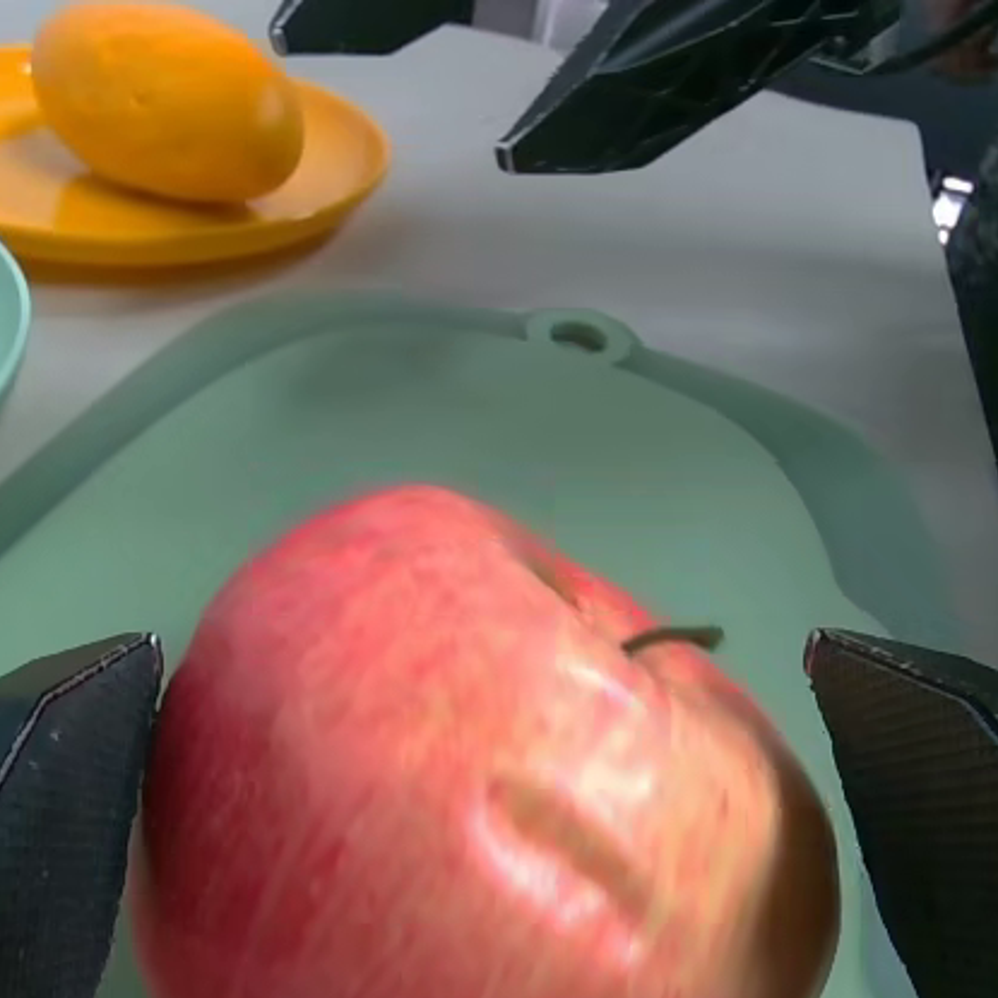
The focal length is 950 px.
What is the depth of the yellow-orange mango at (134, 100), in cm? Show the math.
True size ≈ 9.0 cm
Opposite edges: (35, 92), (303, 116)
Apparent size = √((303 - 35)² + (116 - 92)²) = 269 px
Distance = focal length · true size / apparent size = 950 · 9.0 / 269 = 31.8 cm
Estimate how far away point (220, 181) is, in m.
0.32
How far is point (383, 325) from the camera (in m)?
0.29
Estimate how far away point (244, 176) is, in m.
0.32
